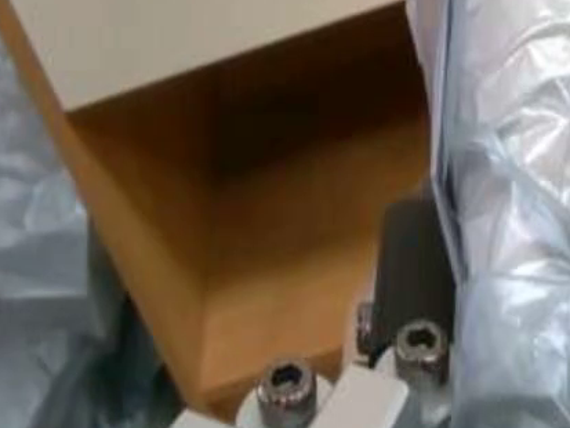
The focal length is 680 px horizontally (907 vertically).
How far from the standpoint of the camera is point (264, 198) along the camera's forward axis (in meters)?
0.639

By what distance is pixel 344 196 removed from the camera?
1.990 ft

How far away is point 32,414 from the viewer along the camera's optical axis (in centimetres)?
55.8

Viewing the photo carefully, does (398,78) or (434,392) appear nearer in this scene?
(434,392)

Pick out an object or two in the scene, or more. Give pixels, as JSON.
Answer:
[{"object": "plastic-covered roll", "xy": [530, 89]}]

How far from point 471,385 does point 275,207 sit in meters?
0.535

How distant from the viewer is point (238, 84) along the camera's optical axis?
0.744m

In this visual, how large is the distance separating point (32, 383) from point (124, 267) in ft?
0.462

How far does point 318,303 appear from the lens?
54.7cm

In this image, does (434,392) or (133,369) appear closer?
(434,392)

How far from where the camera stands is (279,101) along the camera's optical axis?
28.37 inches

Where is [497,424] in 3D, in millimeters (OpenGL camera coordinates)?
(29, -22, -90)

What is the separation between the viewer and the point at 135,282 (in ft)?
1.569

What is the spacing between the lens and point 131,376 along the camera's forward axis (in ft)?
2.026

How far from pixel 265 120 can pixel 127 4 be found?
0.340 metres

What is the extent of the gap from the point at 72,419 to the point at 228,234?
16.6cm

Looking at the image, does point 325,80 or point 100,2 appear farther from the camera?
point 325,80

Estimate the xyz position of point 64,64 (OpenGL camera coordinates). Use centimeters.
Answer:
(-11.7, 6.2, -39.5)
